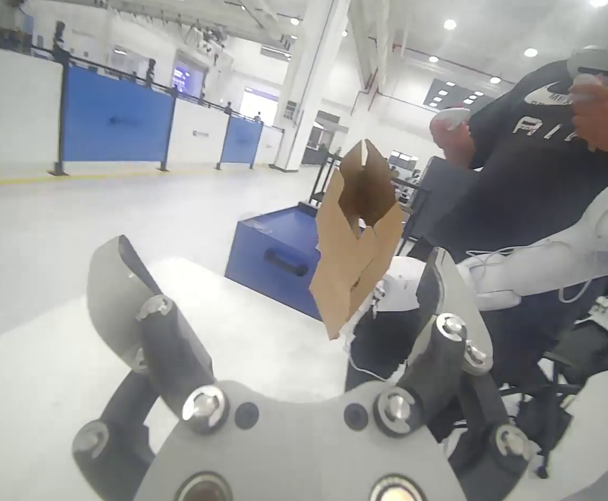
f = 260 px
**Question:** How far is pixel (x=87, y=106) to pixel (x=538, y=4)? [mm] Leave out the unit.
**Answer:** 7101

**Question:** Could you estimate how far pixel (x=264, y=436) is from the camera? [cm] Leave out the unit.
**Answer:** 5.6

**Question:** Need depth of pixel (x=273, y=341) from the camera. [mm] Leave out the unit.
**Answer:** 627

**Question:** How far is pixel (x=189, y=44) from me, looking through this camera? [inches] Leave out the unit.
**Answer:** 212.9

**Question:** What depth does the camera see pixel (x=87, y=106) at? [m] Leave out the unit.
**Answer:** 2.499

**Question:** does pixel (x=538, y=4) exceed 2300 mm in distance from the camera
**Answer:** yes

